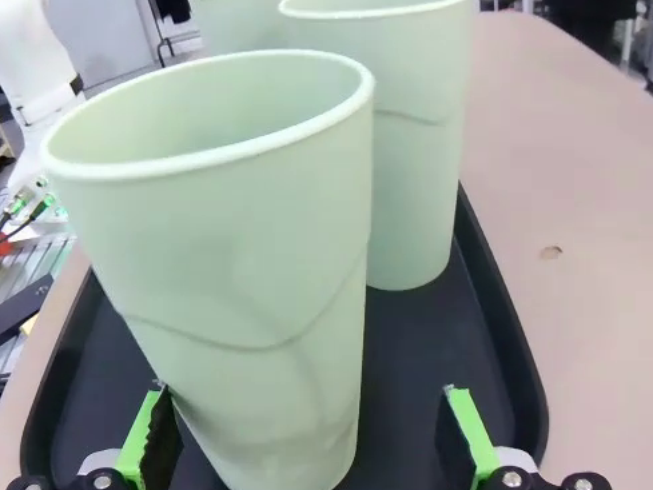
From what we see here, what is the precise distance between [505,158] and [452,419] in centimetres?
29.8

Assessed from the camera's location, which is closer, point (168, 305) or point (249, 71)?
point (168, 305)

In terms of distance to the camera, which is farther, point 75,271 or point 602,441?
point 75,271

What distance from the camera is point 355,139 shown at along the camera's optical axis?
0.299ft

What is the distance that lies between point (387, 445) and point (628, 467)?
0.114 metres

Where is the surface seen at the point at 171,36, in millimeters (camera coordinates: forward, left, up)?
(3584, 1245, 1716)

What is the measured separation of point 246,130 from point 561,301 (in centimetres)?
20.9

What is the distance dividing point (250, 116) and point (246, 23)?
7.16 inches

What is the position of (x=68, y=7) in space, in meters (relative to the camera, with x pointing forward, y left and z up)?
(3.293, 2.102, 2.003)

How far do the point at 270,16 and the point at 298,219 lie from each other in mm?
233

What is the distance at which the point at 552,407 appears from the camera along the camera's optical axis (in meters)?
0.207

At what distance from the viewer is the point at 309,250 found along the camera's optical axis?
9.8 cm

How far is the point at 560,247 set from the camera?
28.7 cm

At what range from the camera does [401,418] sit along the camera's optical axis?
210mm

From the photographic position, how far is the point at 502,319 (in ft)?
0.772

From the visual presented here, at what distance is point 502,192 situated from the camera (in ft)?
1.110

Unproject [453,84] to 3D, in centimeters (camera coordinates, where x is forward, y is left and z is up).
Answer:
(19.6, -5.5, 6.9)

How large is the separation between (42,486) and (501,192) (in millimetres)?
331

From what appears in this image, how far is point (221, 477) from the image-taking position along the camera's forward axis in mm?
197

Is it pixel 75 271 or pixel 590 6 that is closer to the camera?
pixel 75 271

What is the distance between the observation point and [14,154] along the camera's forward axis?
2936mm

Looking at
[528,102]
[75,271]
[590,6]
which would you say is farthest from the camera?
[590,6]

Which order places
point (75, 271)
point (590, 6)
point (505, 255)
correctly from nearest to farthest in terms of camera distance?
point (505, 255) → point (75, 271) → point (590, 6)
